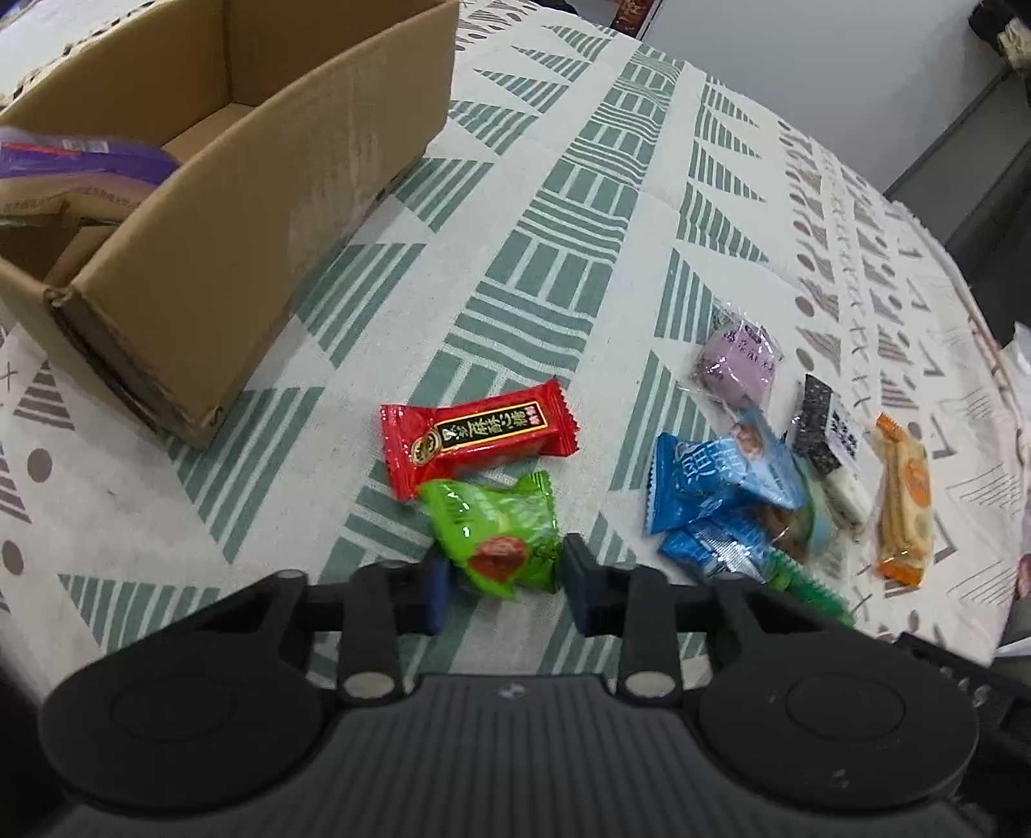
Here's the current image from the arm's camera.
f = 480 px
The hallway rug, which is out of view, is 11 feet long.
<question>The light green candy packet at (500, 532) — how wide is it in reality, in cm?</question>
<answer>3.5 centimetres</answer>
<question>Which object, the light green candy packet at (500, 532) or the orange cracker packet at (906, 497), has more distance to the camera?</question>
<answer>The orange cracker packet</answer>
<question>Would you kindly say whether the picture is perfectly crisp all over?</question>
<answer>No, it looks somewhat soft, with some areas blurry.</answer>
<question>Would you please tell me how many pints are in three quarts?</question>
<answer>There are six pints in three quarts.</answer>
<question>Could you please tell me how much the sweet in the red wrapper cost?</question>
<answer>I'm afraid the photo can't tell me what it cost.</answer>
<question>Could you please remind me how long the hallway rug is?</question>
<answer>The hallway rug is 11 feet long.</answer>
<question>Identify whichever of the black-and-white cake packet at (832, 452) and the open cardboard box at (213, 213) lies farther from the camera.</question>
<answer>The black-and-white cake packet</answer>
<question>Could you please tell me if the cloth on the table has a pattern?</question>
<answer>Yes, it is printed with triangles, stripes and dots.</answer>
